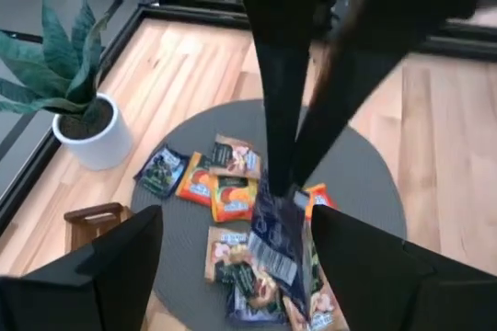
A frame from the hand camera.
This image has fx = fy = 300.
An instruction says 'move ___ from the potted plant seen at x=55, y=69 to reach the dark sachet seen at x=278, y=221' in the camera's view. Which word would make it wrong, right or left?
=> Left.
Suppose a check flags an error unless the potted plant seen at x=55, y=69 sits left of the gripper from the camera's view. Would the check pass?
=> Yes.
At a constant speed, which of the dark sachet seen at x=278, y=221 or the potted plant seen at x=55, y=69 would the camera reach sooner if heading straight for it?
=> The dark sachet.
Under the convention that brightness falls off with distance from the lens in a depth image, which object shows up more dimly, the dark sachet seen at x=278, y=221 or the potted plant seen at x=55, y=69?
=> The potted plant.
